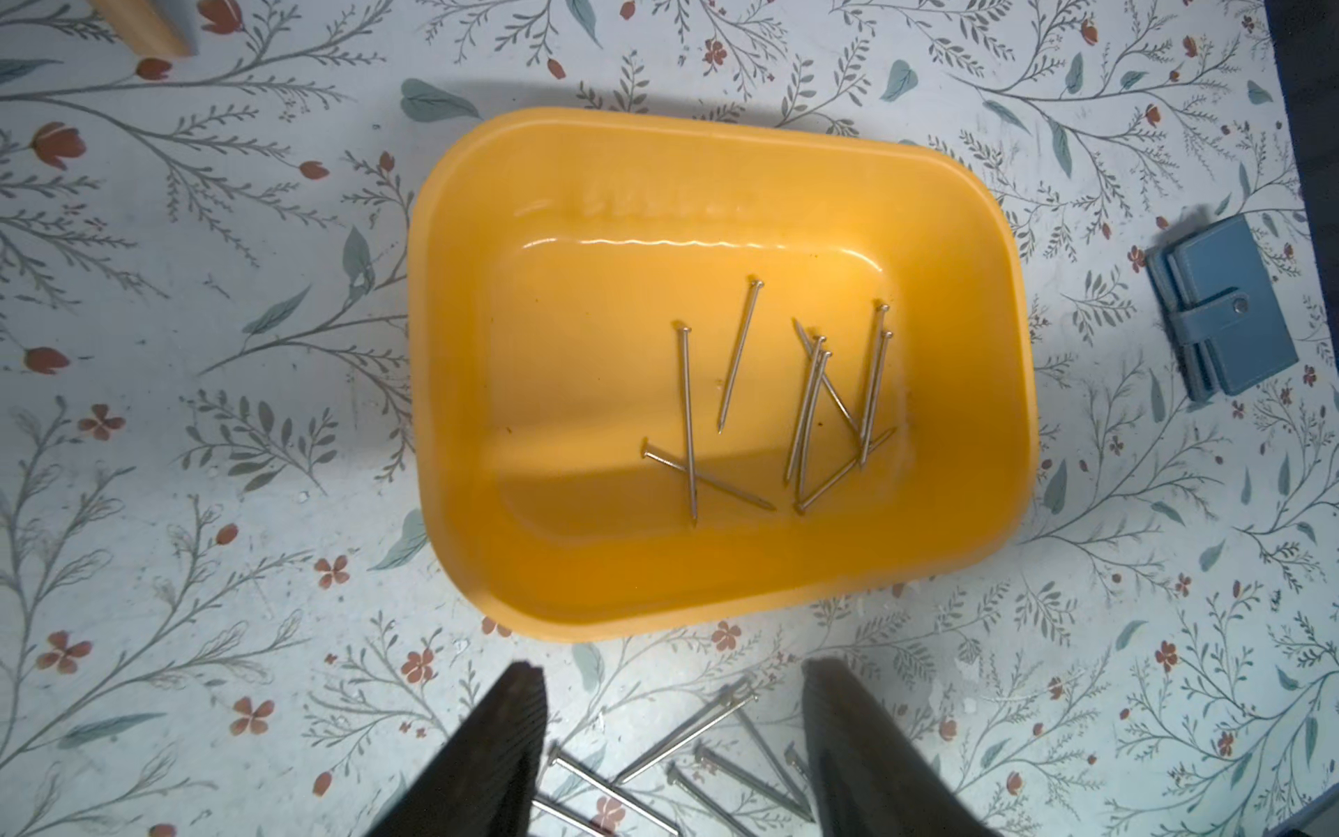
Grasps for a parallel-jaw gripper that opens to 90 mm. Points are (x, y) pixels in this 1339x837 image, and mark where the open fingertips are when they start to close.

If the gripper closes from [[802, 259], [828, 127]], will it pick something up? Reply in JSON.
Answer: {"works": true}

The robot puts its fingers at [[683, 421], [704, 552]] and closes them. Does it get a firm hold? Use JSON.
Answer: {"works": false, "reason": "too_narrow"}

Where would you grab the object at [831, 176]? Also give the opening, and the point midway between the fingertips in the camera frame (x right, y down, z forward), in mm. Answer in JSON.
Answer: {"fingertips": [[762, 492], [789, 640]], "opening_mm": 59, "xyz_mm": [45, 58, 197]}

